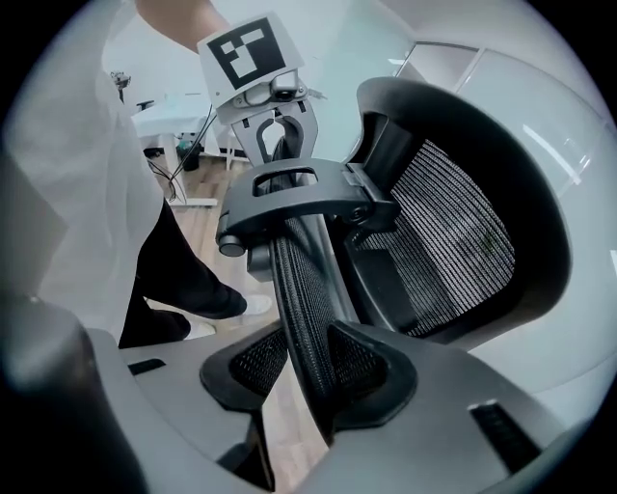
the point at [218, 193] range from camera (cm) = 111.4
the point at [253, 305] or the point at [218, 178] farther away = point at [218, 178]
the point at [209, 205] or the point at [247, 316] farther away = point at [209, 205]
